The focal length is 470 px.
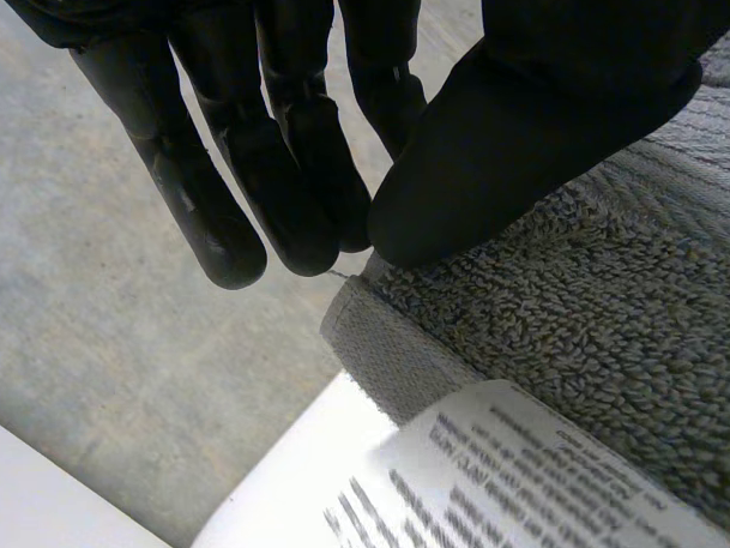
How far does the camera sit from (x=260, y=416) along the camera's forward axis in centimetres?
47.5

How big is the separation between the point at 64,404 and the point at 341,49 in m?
0.436

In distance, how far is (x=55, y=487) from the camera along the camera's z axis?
0.410m

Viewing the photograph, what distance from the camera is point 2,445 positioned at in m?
0.406

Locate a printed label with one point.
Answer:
(516, 481)

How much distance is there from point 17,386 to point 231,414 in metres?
0.201

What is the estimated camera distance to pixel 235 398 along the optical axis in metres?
0.470

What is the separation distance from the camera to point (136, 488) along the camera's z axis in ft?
1.517

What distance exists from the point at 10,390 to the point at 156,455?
0.148 metres

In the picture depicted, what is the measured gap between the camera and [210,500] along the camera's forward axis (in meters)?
0.473

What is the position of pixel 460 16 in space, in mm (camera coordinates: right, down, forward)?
(96, -259, 474)

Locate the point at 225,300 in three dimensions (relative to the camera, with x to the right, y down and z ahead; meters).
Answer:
(-0.137, 0.026, 0.461)

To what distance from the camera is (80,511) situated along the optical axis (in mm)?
409

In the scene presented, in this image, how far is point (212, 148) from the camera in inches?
17.62

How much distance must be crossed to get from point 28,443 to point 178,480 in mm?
145
